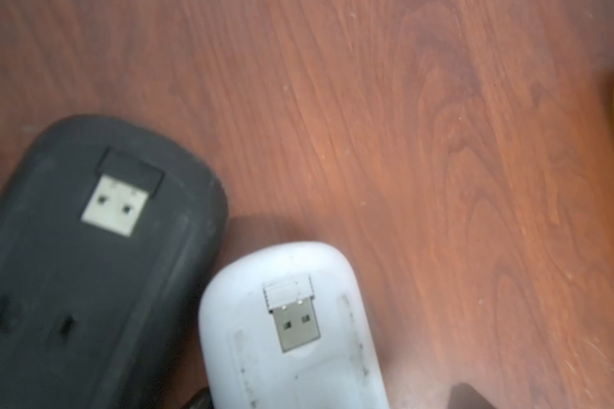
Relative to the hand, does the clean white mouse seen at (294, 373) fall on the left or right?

Left

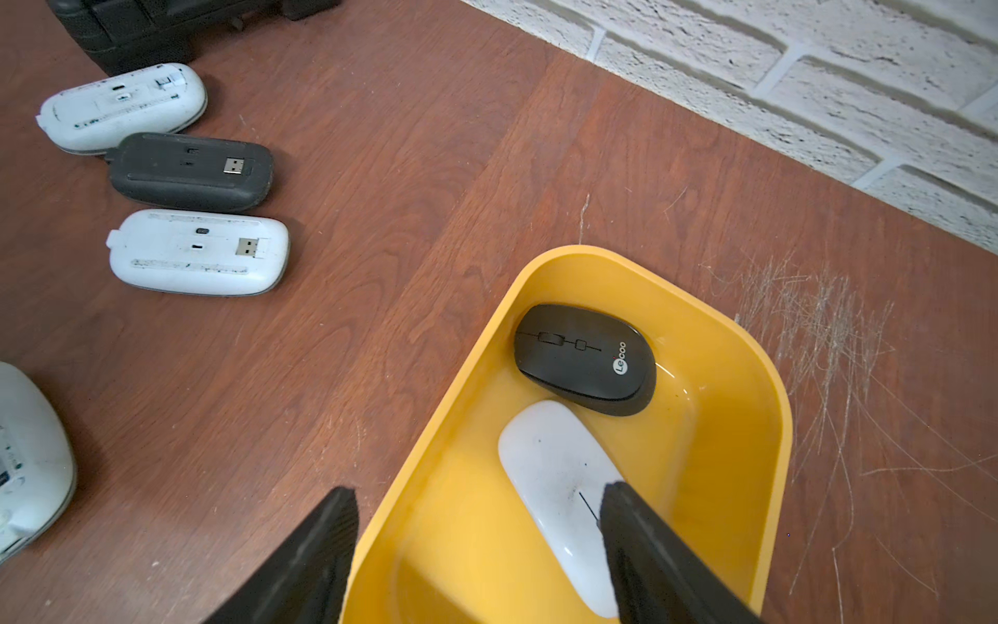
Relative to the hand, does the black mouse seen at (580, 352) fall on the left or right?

Right

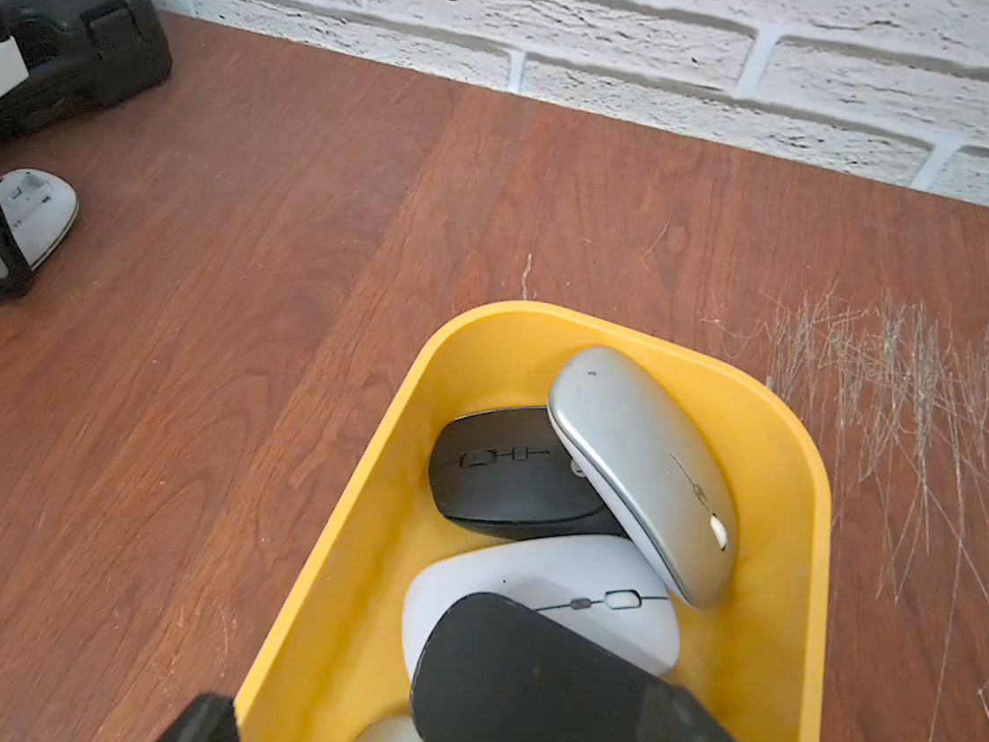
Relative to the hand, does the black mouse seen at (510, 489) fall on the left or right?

Right

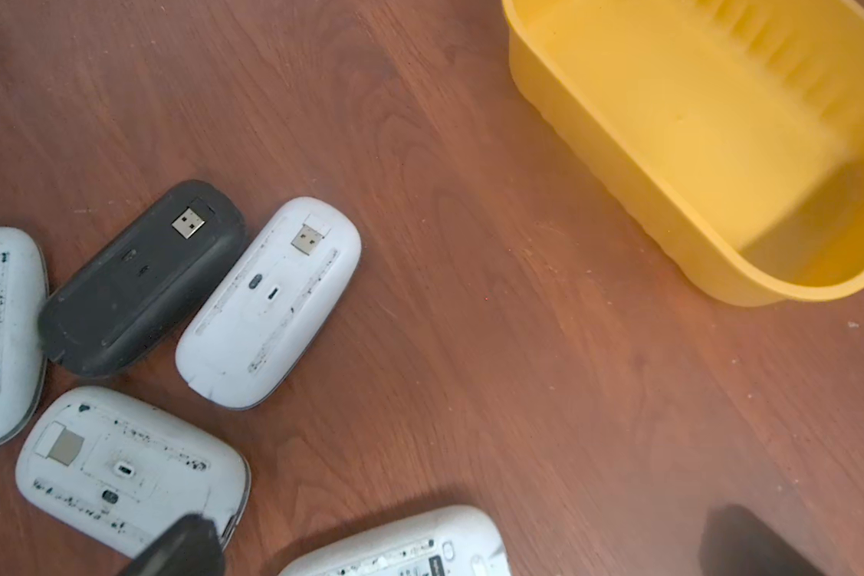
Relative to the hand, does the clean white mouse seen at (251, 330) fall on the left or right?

Left

